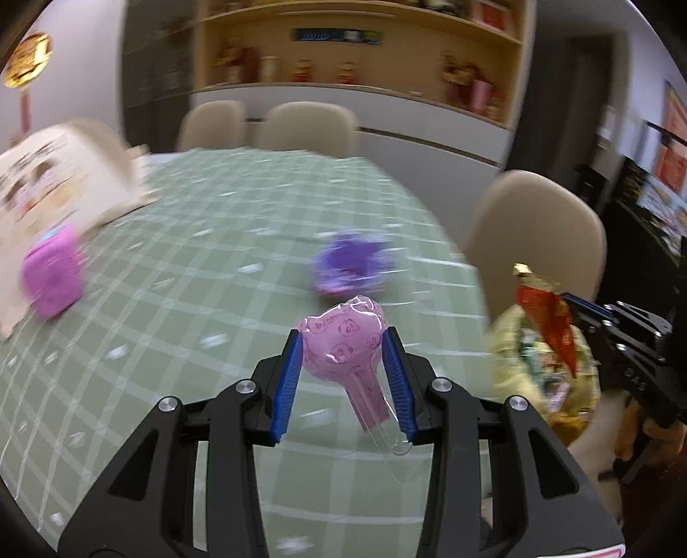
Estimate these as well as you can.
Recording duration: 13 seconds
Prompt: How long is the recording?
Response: The recording lasts 13 seconds.

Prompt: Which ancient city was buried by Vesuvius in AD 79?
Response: Pompeii

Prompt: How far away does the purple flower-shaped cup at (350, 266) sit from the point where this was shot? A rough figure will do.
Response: Around 25 centimeters.

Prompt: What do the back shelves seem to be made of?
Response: Light-coloured wood

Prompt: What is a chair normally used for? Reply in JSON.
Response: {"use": "sitting on"}

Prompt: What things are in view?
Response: There is a covered table, beige chairs, shelves with ornaments, a purple item, pink items, a lined bin and black grippers.

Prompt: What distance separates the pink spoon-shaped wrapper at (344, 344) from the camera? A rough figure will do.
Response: It's about 13 centimeters away.

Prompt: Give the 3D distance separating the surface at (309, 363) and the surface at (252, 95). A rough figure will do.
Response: About 139 centimeters apart.

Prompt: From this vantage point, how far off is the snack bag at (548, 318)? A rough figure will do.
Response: Depth: 13 centimeters.

